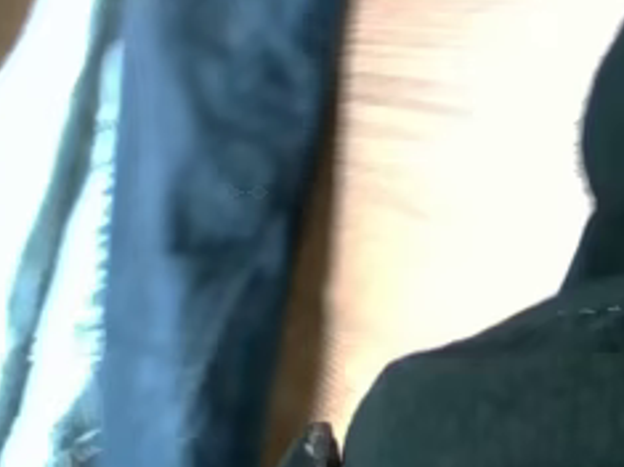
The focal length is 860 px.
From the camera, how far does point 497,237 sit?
0.300m

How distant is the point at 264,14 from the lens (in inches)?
14.79

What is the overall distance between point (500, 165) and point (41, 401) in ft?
0.789

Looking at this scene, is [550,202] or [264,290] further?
[264,290]

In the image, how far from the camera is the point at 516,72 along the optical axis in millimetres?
301

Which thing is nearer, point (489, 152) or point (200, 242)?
point (489, 152)

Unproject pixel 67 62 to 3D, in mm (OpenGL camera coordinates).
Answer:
(-125, 89, -449)

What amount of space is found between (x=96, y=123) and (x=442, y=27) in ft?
0.600

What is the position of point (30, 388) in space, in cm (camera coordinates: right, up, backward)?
(-13.0, -7.1, -42.2)

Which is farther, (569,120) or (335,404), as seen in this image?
(335,404)

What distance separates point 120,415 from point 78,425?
29mm

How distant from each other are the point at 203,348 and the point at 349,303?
0.060 m

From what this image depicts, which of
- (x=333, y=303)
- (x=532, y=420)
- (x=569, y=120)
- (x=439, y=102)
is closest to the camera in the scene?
(x=532, y=420)

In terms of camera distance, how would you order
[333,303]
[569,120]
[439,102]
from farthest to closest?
1. [333,303]
2. [439,102]
3. [569,120]

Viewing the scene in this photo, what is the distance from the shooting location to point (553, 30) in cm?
29.1

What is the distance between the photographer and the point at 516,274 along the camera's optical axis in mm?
292

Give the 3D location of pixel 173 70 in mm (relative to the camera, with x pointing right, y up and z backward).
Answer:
(-59, 71, -374)

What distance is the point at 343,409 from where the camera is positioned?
13.73 inches

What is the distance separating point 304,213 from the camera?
37.3 cm

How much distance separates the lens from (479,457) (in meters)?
0.084

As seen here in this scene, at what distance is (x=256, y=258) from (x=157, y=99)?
0.084 metres

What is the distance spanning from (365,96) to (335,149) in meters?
0.027

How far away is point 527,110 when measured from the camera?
296mm
